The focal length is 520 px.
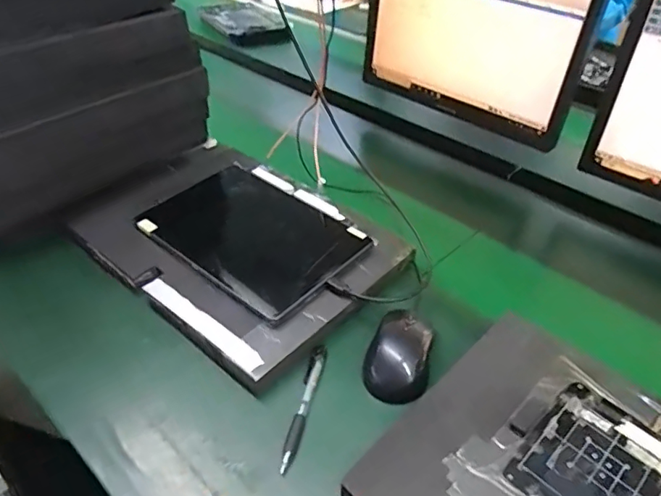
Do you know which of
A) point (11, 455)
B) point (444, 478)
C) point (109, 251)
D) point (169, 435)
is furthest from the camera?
point (11, 455)

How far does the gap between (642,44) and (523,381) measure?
435 mm

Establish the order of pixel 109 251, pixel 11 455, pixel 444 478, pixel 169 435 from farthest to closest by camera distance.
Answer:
pixel 11 455, pixel 109 251, pixel 169 435, pixel 444 478

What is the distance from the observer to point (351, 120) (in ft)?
3.170

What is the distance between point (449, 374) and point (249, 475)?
0.200 metres

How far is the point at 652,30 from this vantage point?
0.607m

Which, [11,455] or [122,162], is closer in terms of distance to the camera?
[122,162]

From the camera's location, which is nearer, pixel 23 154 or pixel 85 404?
pixel 85 404

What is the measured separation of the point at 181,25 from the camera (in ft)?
2.072

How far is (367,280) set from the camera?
0.591 meters

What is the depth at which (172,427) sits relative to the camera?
0.471 meters

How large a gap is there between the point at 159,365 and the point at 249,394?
0.099 meters

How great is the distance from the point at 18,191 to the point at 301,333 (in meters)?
0.360

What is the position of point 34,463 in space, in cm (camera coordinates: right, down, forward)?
(-46.6, 33.8, 82.1)

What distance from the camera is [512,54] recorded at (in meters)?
0.848

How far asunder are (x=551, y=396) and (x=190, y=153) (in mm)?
558

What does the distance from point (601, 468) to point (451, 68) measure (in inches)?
26.62

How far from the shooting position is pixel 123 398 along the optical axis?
49.4cm

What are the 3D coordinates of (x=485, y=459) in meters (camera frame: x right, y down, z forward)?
(0.127, 0.173, 0.428)

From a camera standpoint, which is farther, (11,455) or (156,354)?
(11,455)

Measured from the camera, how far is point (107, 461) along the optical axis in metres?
0.442

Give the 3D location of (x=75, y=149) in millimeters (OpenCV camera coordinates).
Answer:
(-286, -111, 584)

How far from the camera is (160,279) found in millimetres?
574
